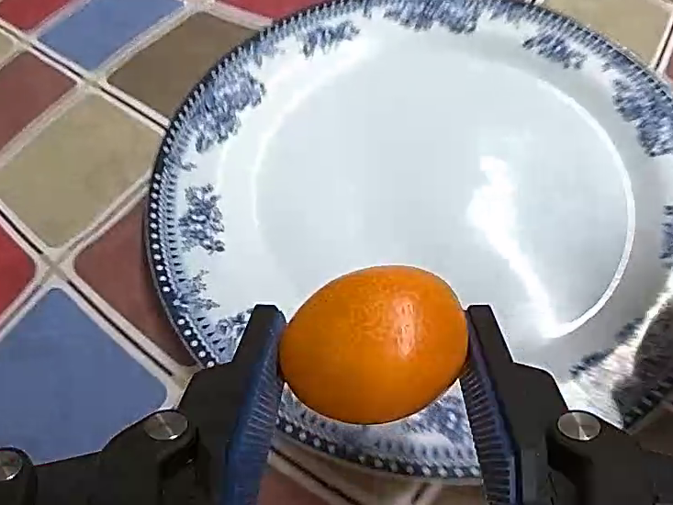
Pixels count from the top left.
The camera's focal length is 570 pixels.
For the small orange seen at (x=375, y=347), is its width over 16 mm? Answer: yes
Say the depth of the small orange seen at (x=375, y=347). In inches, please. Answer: I'd estimate 3.9 in.
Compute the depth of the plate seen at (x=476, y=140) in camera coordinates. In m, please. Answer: About 0.222 m.
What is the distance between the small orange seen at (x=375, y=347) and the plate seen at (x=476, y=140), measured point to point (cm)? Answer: Estimated: 13.7 cm.
